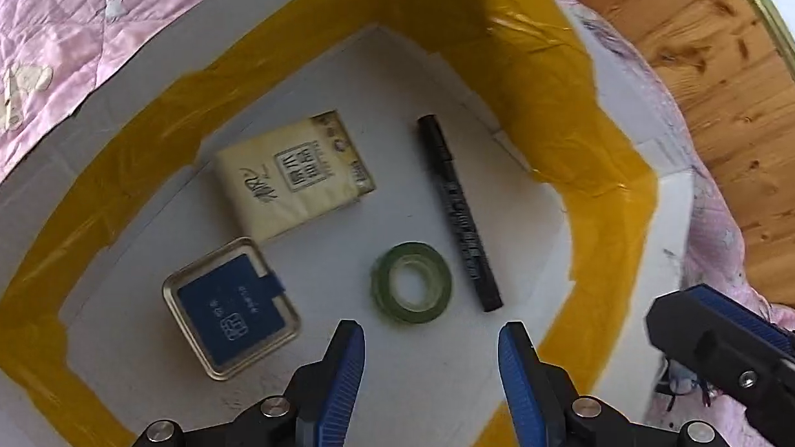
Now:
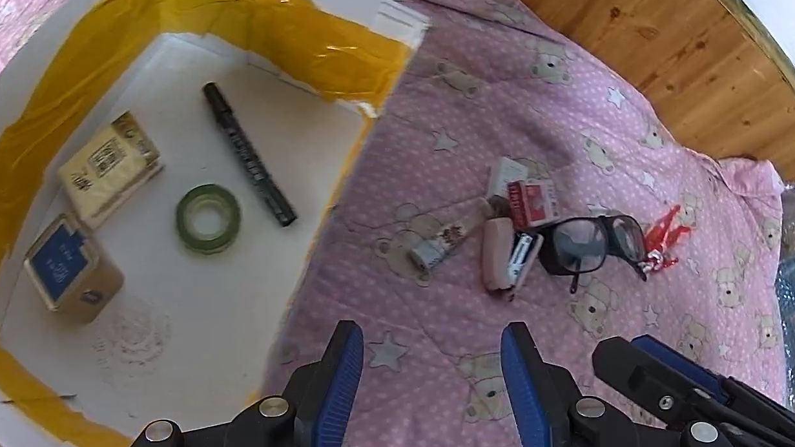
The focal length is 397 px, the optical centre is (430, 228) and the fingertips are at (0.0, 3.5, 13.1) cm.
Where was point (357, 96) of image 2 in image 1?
[568, 190]
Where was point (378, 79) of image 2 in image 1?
[603, 187]
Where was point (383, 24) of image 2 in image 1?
[651, 150]
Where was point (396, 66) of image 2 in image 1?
[632, 187]
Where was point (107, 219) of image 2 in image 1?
[274, 242]
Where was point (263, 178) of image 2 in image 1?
[478, 255]
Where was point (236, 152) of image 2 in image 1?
[451, 213]
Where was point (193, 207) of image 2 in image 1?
[399, 265]
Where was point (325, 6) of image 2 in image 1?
[605, 104]
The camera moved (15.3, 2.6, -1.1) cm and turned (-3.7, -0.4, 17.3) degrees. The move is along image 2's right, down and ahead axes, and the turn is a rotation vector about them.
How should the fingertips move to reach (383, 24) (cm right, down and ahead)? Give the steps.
Same point in image 1: (651, 150)
Lens distortion: too large to triangulate
Estimated depth ≈ 23.3 cm
Right of the camera ≈ -3.0 cm
Down from the camera ≈ -13.2 cm
Offset = (right, down, depth) − fingertips = (-3.0, -13.2, 23.3) − (0.0, 3.5, 13.1) = (-3.0, -16.7, 10.2) cm
Would the fingertips close on that exact spot? no
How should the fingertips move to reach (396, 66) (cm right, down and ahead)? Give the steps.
Same point in image 1: (632, 187)
Lens distortion: too large to triangulate
Estimated depth ≈ 26.5 cm
Right of the camera ≈ -2.4 cm
Down from the camera ≈ -11.4 cm
Offset = (right, down, depth) − fingertips = (-2.4, -11.4, 26.5) − (0.0, 3.5, 13.1) = (-2.4, -14.9, 13.4) cm
Would the fingertips close on that exact spot? no
